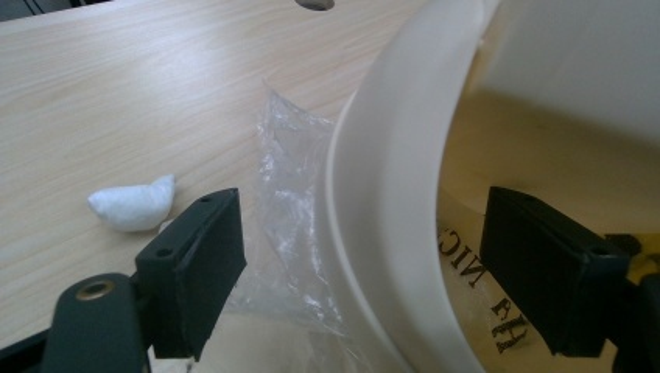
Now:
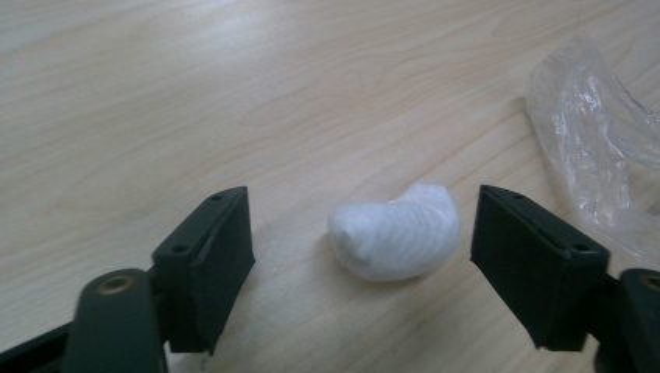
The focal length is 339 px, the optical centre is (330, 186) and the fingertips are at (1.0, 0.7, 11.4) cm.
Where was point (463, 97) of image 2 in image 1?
[230, 123]
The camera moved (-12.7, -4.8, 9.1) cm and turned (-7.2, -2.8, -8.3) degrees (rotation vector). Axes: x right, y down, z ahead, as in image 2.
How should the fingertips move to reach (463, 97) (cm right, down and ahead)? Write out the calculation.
In image 1: (230, 123)
Lens distortion: small
Corrected for the turn = (230, 123) rotated by (7.2, 2.8, 8.3) degrees = (258, 66)
Parallax in x = 258 - 463 = -205 px
Pixels from centre = 258 - 330 = -72 px
Depth = (focal length * move right - pixels from centre * move ahead) / parallax = (339 * (-12.7) - (-72) * 9.1) / (-205) = (-4305.3 - (-655.2)) / (-205) = -3650.1 / (-205) = 17.8 cm
Right of the camera = (x - centre x) * depth / focal length = (463 - 330) * 17.8 / 339 = 7.0 cm
Down from the camera = (y - centre y) * depth / focal length = (97 - 186) * 17.8 / 339 = -4.7 cm
From the fingertips = (right, down, depth) - fingertips = (7.0, -4.7, 17.8) - (1.0, 0.7, 11.4) = (6.0, -5.4, 6.4) cm
If I closed now, would that point be between the fingertips? no
